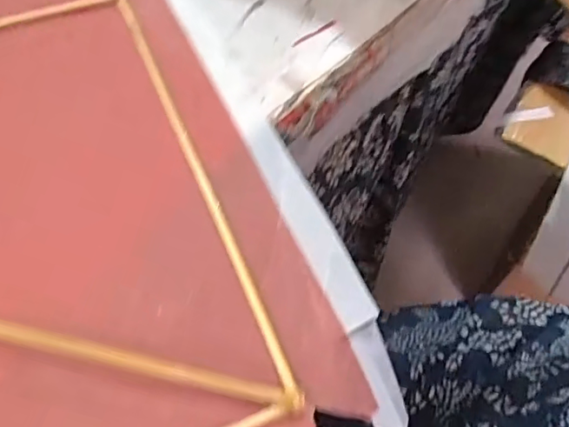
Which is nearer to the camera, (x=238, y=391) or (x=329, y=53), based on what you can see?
(x=238, y=391)

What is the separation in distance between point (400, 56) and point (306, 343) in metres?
0.271

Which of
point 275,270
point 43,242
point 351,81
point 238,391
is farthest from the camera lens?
point 351,81

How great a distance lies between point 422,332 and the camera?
521 mm

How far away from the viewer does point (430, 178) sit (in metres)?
1.301

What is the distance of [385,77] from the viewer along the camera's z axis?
1.433 feet

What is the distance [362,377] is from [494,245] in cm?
117.6

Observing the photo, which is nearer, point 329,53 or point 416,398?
point 329,53

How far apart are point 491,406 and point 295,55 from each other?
29.6cm

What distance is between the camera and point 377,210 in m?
0.721

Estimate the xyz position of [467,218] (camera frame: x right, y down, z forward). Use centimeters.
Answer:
(45.2, 1.2, 132.5)

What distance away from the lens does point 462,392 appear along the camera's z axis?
455mm

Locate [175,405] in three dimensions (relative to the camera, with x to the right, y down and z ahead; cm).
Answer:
(-4.7, 8.4, 25.4)

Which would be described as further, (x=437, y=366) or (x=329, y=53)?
(x=437, y=366)

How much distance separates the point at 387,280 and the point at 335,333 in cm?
92.8

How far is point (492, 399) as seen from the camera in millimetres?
420

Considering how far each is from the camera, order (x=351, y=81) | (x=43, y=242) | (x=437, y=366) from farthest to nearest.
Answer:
(x=437, y=366) → (x=351, y=81) → (x=43, y=242)

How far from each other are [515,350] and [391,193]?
263 millimetres

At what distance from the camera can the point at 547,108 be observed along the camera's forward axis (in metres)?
0.633

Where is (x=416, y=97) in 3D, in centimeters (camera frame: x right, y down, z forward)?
(13.7, -12.0, 54.9)

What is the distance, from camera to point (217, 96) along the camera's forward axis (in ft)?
1.127

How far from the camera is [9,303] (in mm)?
288

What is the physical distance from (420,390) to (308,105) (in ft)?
0.916
